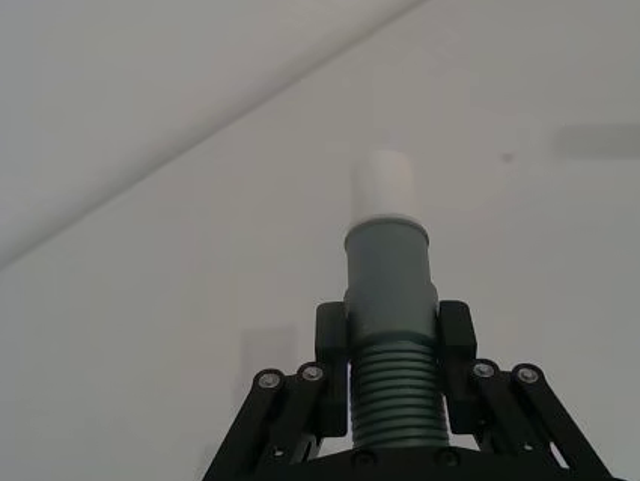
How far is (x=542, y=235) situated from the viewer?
1.043 feet

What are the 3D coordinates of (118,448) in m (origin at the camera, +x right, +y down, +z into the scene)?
(-0.095, 0.098, 0.289)

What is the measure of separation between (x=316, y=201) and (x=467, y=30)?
0.199m

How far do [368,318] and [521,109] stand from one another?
274 mm

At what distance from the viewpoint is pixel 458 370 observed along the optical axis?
15.5cm

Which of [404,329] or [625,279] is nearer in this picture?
[404,329]

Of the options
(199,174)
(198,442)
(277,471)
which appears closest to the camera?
(277,471)

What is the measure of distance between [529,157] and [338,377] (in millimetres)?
251

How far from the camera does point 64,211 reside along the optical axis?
0.418 meters

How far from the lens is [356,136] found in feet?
1.287

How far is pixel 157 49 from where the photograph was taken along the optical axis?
393mm

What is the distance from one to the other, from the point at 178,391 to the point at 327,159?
0.171 m

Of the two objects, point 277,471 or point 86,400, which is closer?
point 277,471

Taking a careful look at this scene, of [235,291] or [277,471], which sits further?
[235,291]

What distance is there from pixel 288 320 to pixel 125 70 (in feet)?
0.642

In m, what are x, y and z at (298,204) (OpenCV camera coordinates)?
(-0.012, -0.022, 0.368)

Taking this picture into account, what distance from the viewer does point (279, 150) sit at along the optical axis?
0.398m

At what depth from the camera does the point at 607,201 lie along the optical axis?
331mm

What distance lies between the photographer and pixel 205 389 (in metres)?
0.302

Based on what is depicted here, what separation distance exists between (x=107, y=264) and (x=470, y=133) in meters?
0.234

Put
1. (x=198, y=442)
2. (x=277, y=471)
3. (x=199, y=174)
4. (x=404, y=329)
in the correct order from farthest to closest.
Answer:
(x=199, y=174) → (x=198, y=442) → (x=404, y=329) → (x=277, y=471)

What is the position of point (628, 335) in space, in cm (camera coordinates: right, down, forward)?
(15.1, 4.6, 27.7)

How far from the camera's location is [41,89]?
1.183ft
